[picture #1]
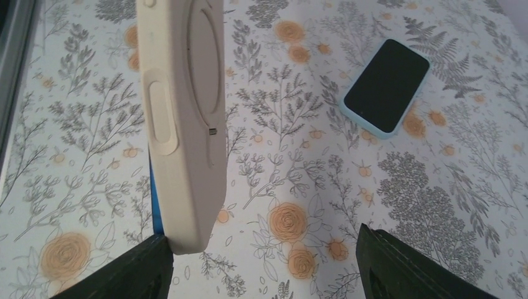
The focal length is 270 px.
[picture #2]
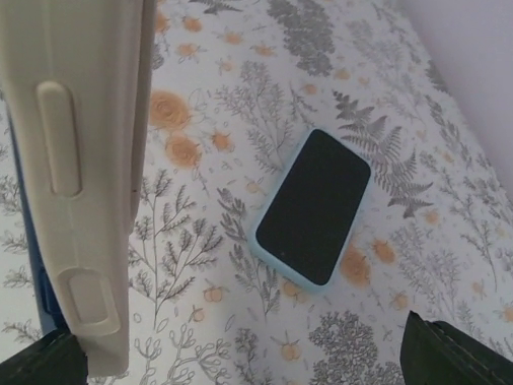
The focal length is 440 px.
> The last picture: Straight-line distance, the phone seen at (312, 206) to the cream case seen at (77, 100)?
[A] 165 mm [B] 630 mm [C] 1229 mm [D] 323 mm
[D]
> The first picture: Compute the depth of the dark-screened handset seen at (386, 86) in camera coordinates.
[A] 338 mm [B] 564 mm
[A]
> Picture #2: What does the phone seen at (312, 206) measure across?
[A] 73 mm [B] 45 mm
[A]
